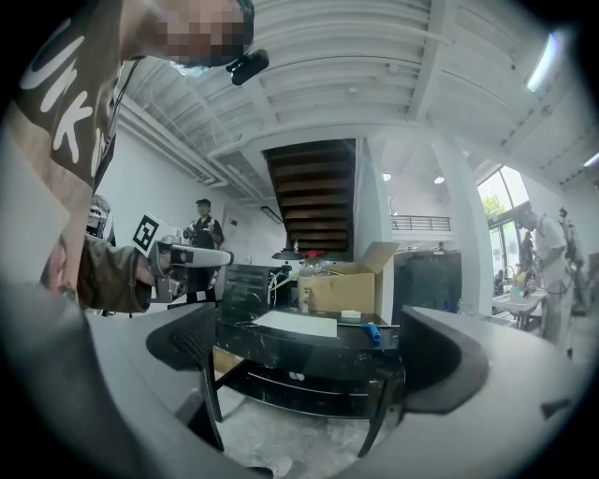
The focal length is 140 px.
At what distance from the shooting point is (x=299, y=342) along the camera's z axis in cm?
48.3

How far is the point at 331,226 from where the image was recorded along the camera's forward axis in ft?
8.79

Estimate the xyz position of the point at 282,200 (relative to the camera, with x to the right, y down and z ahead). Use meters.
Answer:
(-0.325, -0.662, 2.475)

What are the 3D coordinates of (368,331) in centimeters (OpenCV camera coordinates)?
(32.6, 45.3, 56.5)

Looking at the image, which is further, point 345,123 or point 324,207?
point 324,207

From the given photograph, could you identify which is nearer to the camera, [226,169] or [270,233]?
[226,169]

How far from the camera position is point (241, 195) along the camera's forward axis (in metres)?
3.19

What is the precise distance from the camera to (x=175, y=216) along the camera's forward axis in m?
1.77

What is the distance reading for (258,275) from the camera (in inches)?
48.91

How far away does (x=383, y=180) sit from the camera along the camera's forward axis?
1265mm

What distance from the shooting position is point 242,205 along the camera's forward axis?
11.251ft

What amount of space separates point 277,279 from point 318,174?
64.59 inches

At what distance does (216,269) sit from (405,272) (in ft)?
4.80

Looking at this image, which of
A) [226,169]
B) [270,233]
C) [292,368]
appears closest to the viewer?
[292,368]

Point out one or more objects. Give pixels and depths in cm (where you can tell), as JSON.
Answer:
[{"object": "dark staircase", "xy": [314, 186], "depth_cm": 216.6}, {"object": "blown-out side window", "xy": [505, 202]}]

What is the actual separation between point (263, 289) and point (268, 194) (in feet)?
7.74

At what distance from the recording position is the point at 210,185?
2348 millimetres

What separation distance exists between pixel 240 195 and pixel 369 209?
2.85 m
